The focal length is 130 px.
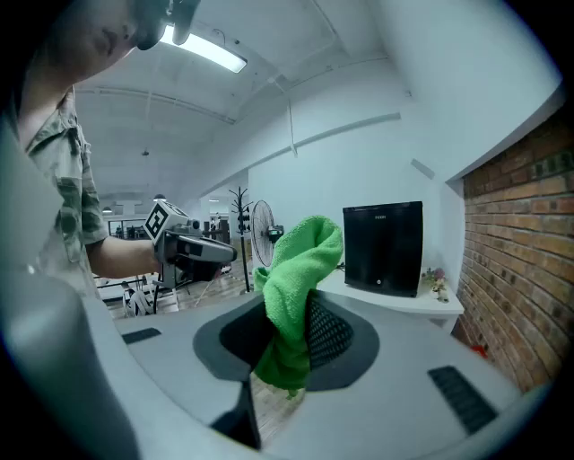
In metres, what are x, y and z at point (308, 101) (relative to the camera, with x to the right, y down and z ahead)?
(0.264, -1.646, 1.423)

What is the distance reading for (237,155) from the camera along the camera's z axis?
2405 millimetres

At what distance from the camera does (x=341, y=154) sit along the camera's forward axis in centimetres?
129.6

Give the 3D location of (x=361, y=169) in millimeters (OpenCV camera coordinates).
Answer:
(725, -558, 1186)

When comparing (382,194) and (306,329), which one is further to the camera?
(382,194)

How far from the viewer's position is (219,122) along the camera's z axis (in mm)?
2535

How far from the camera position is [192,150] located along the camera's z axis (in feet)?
11.347

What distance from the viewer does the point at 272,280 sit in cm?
9.3

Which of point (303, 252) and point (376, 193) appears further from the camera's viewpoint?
point (376, 193)

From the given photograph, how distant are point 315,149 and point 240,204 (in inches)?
52.22

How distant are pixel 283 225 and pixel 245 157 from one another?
147.7 cm

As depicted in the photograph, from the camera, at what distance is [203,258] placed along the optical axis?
20.3 centimetres

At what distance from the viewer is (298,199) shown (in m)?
1.668

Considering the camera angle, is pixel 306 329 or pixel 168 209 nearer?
pixel 306 329

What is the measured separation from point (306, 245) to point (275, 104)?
2580 millimetres

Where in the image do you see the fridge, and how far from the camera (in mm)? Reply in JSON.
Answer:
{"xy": [383, 248], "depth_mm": 618}

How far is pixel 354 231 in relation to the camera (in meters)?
0.723

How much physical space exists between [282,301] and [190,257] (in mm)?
199
